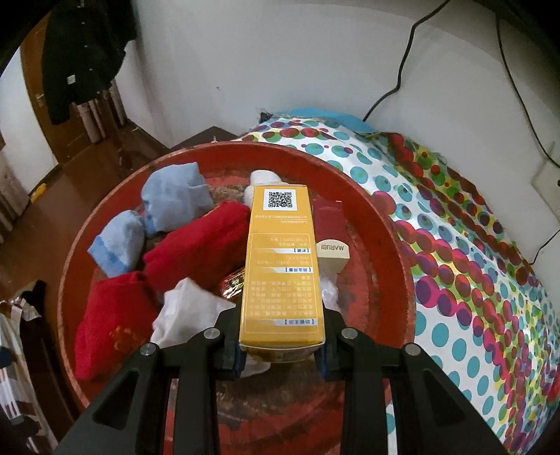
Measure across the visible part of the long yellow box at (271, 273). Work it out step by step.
True size ≈ 2.9 cm
Endpoints: (244, 273), (319, 273)
Size in the image = 319 - 244 = 75 px
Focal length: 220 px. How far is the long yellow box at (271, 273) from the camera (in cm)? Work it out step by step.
Depth = focal length * true size / size in the image = 220 * 2.9 / 75 = 8.5 cm
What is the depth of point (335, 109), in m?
0.327
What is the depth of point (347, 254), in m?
0.164
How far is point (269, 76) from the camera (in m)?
0.367
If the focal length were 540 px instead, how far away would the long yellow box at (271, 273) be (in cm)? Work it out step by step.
Depth = focal length * true size / size in the image = 540 * 2.9 / 75 = 20.9 cm
